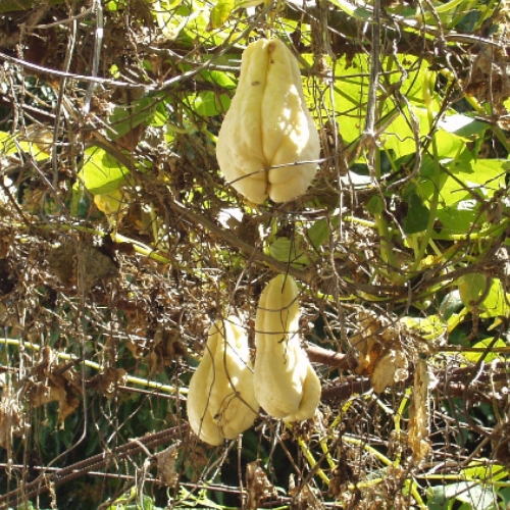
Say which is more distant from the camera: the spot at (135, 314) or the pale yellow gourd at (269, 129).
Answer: the spot at (135, 314)
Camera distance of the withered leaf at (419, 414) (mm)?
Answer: 1141 millimetres
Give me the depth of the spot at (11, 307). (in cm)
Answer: 132.6 centimetres
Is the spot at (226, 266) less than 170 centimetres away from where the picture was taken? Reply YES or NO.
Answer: YES
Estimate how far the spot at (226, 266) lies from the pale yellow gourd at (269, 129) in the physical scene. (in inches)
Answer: 16.5 inches
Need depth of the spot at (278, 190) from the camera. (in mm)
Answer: 923 millimetres
